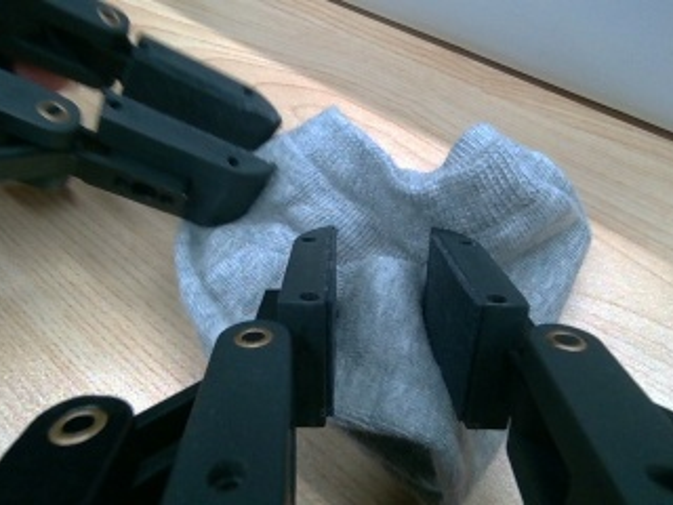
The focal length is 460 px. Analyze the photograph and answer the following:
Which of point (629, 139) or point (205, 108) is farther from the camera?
point (629, 139)

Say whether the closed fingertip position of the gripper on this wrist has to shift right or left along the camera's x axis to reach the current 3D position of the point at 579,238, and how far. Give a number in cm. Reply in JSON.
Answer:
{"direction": "right", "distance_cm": 4.5}

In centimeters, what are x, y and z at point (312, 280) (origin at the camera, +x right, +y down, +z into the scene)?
(-0.4, 0.5, 7.3)

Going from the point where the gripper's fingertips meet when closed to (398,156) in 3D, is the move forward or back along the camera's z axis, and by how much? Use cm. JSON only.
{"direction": "forward", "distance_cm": 3.5}

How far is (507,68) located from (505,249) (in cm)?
10.3

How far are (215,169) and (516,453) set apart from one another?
7.7 cm

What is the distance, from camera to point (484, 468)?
85mm

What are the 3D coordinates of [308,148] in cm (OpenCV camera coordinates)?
(-0.6, -2.4, 10.4)

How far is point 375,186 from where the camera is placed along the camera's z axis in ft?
0.313

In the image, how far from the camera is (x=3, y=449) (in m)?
0.107

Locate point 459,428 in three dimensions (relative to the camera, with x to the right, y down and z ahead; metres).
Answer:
(0.021, 0.030, 0.078)

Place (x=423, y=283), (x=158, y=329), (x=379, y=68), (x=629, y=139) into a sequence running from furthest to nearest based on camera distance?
(x=379, y=68) > (x=629, y=139) > (x=158, y=329) > (x=423, y=283)

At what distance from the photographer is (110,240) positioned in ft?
0.454

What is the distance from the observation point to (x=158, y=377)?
0.114 m

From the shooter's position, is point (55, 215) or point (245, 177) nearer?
point (245, 177)

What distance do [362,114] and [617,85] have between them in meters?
0.080

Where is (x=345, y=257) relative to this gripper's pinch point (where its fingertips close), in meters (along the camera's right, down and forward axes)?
(-0.009, -0.005, -0.014)

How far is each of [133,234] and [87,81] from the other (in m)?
0.044

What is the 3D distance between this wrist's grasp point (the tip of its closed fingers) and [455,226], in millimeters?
26

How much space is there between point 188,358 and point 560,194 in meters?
0.094

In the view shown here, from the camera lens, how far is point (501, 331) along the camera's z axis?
0.067m

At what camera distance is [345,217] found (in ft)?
0.323

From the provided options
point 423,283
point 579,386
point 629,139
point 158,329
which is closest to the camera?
point 579,386

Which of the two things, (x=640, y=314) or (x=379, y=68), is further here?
(x=379, y=68)

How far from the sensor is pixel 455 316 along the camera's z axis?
0.246 feet

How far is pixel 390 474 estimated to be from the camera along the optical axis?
89 mm

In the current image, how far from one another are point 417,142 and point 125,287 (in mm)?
100
